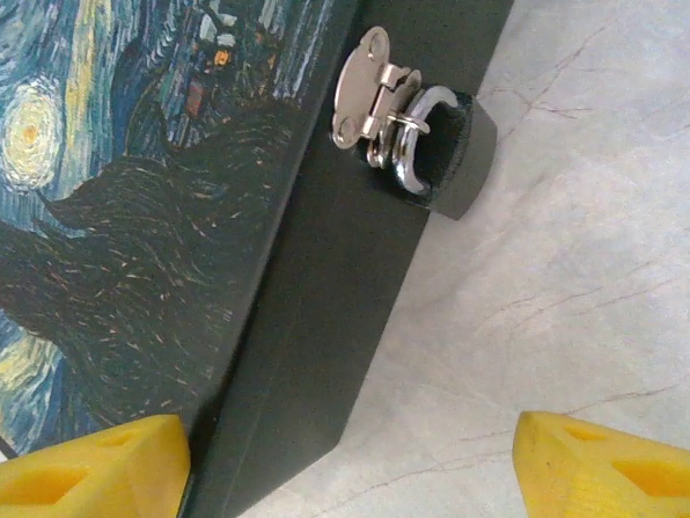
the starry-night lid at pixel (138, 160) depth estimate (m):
0.10
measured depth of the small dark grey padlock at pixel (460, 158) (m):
0.12
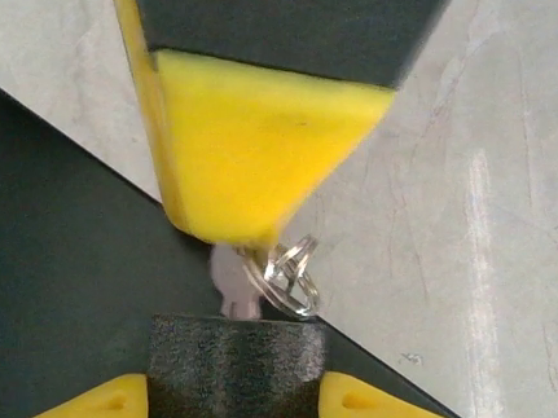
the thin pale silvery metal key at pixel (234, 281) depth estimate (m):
0.10
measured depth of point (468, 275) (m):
0.29
